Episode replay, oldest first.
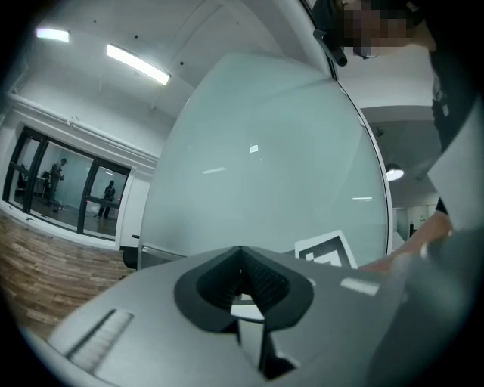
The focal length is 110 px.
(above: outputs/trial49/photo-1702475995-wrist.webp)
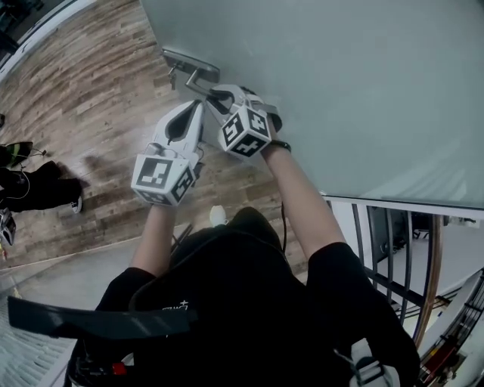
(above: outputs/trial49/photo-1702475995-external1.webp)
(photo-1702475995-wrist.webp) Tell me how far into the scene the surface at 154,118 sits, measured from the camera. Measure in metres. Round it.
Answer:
About 2.1m.
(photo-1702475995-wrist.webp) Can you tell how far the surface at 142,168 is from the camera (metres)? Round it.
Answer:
About 2.0m.
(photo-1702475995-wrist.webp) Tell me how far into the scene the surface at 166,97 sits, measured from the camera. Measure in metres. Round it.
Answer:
About 1.8m.
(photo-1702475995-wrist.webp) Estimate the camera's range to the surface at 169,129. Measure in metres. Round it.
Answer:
About 2.4m.
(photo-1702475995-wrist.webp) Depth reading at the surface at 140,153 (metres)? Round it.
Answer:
About 1.8m.
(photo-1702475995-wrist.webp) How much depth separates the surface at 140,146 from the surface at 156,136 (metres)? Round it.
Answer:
About 0.3m.
